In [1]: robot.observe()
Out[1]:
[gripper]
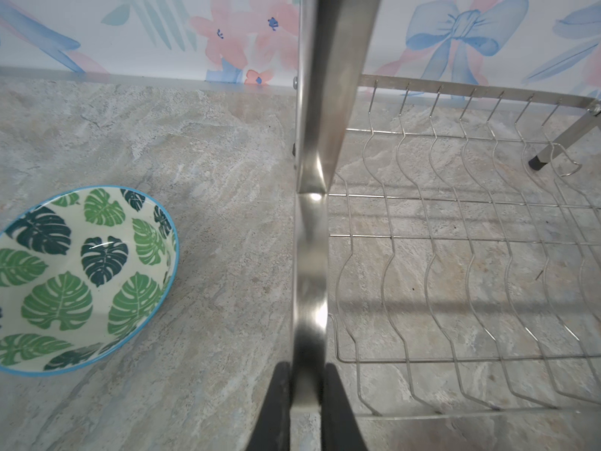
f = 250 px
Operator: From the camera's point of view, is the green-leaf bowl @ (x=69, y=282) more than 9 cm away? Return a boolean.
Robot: true
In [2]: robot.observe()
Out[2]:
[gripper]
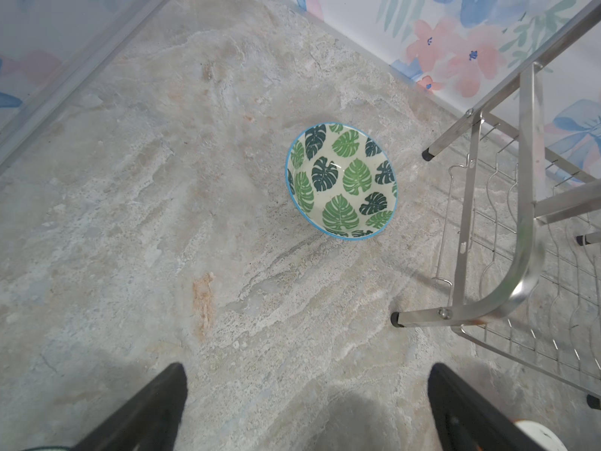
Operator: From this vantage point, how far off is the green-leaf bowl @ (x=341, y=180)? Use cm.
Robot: 30.6
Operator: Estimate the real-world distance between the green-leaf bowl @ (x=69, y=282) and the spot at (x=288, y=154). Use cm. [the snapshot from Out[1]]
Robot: 22.8
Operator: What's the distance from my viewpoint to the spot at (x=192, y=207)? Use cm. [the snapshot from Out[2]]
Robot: 26.5
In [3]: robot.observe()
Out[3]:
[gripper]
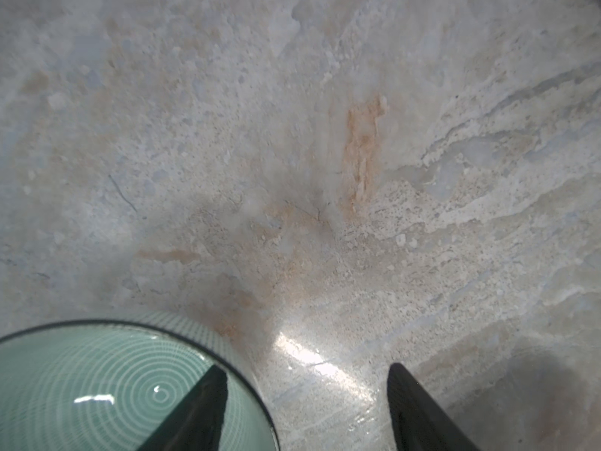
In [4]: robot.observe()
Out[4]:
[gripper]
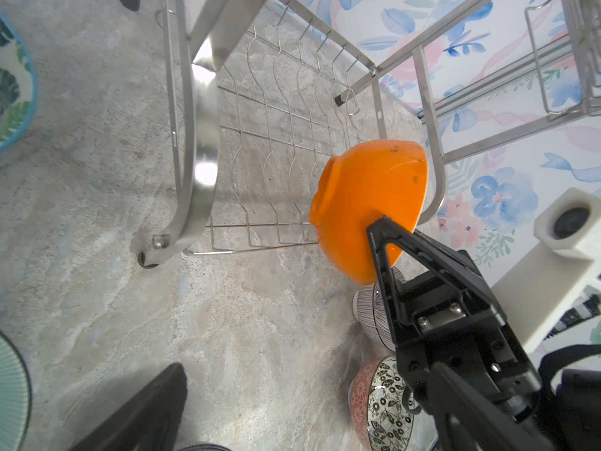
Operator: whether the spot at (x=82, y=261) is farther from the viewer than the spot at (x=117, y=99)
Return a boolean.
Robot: false
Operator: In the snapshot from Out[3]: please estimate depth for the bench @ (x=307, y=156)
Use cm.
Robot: 12.6
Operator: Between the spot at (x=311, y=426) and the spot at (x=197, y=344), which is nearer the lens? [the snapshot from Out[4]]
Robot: spot at (x=197, y=344)
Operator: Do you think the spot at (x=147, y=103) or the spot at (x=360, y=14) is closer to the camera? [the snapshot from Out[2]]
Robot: spot at (x=147, y=103)
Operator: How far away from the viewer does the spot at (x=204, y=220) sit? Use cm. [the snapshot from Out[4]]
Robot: 12.8
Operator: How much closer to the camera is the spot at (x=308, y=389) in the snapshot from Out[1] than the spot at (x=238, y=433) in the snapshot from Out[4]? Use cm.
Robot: 17.0
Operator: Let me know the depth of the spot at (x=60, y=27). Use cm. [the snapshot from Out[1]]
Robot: 31.8
